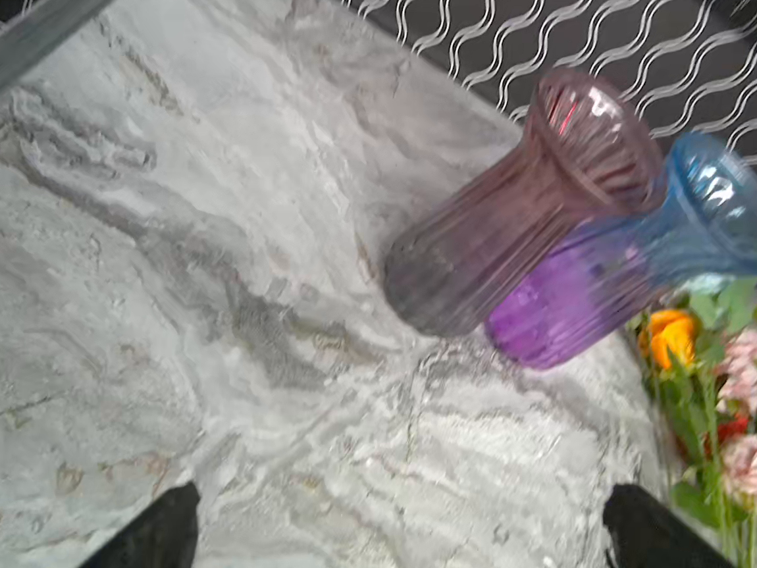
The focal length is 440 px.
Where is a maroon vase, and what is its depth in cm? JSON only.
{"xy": [607, 149], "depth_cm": 28.1}
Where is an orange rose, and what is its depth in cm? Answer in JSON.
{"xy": [669, 332], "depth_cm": 49.5}
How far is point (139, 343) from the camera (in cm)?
29.7
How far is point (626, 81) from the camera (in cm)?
56.5
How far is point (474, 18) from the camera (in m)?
0.556
